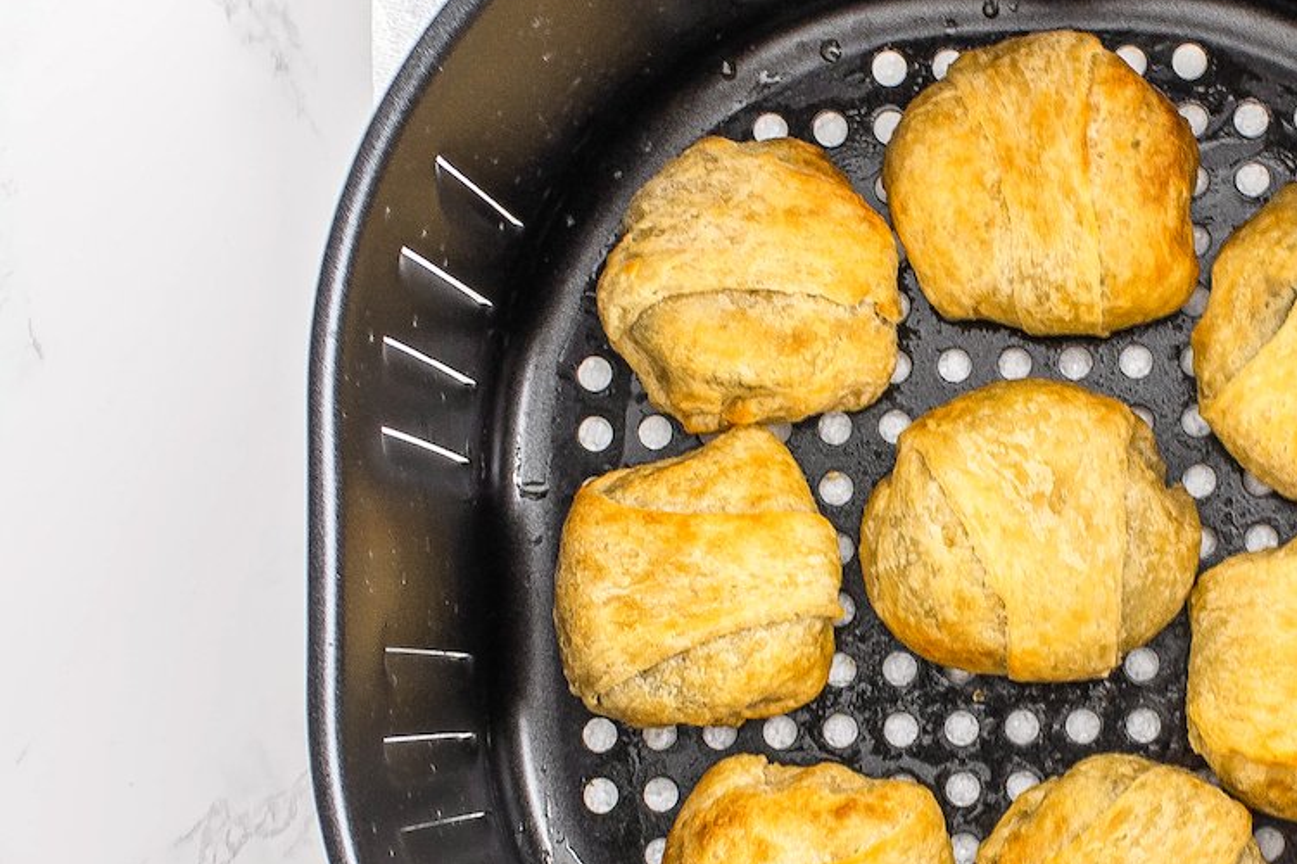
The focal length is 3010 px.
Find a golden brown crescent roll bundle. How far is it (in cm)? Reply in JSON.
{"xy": [1030, 534], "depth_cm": 54.5}
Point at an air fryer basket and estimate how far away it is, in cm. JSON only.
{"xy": [1282, 82], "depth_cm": 58.6}
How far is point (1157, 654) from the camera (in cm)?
57.7
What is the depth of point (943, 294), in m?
0.567
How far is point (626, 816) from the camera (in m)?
0.582
